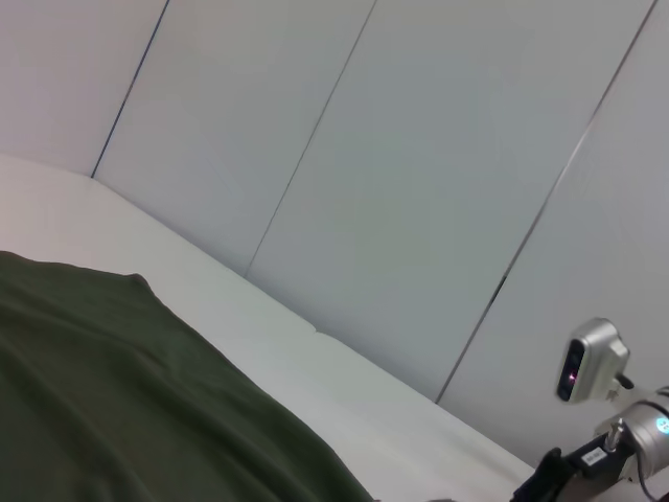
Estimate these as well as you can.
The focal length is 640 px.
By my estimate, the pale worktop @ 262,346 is 77.5 centimetres from the camera.
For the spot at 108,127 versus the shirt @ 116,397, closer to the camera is the shirt @ 116,397.
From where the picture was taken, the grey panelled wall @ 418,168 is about 95.1 centimetres away.
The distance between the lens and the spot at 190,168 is 111.8 centimetres.
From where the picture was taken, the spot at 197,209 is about 111.3 centimetres away.
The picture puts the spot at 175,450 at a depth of 44.9 centimetres.
